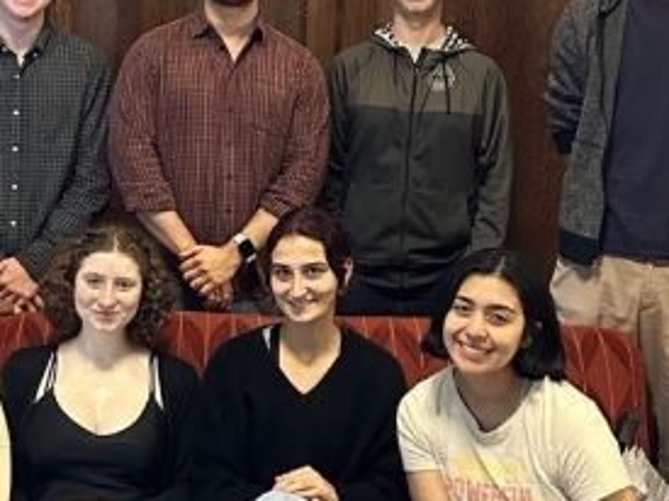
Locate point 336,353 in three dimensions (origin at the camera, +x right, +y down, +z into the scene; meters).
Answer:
(0.00, 0.18, 3.00)

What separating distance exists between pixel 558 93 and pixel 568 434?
1185 mm

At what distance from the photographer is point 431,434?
2.78 metres

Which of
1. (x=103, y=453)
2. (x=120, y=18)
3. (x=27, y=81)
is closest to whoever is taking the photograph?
(x=103, y=453)

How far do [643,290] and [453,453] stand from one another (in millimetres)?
998

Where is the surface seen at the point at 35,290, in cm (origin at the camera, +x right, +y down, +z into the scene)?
(-59, 8, 338)

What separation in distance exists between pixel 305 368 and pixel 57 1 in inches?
72.8

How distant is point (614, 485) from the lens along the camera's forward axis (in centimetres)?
266

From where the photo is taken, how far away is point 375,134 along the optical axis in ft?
11.7

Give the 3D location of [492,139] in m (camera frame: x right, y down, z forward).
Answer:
(0.33, -0.23, 3.59)

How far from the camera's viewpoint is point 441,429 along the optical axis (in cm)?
278

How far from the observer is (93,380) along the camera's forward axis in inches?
117

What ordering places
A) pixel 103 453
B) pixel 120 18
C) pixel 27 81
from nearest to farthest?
1. pixel 103 453
2. pixel 27 81
3. pixel 120 18

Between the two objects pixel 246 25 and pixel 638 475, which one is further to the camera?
pixel 246 25

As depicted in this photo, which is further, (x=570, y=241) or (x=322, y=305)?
(x=570, y=241)

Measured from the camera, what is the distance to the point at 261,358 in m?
2.98

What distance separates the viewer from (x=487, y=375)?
277 centimetres

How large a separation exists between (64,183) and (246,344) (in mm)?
705

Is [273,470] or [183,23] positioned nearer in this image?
[273,470]

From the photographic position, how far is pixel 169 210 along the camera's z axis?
347 centimetres

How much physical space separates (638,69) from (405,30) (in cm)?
48

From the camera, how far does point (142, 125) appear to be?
3.50 meters

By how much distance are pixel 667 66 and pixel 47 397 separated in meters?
1.48
